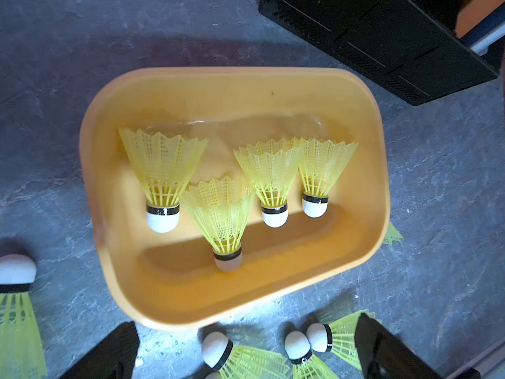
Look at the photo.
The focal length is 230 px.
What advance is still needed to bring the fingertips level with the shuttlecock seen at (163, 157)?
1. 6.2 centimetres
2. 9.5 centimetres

2.

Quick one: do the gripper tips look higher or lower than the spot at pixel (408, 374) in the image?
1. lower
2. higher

2.

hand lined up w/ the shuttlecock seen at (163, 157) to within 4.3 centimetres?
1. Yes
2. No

2.

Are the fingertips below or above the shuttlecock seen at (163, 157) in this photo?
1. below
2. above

1.

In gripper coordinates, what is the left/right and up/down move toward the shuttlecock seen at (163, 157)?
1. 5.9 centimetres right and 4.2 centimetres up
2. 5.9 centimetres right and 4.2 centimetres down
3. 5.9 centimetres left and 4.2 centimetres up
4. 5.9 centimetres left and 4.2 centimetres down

3.

